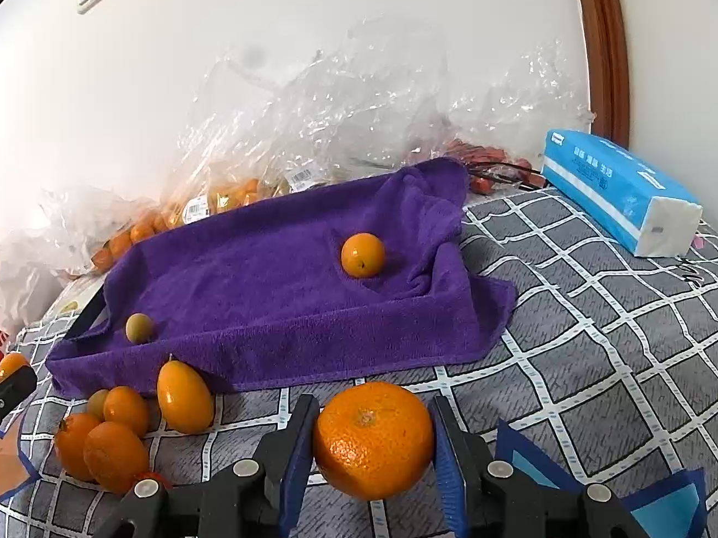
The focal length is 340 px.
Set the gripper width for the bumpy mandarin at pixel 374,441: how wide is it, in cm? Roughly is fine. Probably around 4 centimeters.
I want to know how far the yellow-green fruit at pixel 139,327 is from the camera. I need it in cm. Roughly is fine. That's 22 centimeters.
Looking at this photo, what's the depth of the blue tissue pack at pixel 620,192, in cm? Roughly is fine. Depth: 20 centimeters.
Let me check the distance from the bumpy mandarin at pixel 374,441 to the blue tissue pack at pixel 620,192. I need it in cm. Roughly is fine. 25 centimeters
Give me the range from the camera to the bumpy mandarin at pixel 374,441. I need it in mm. It's 91 millimeters away.
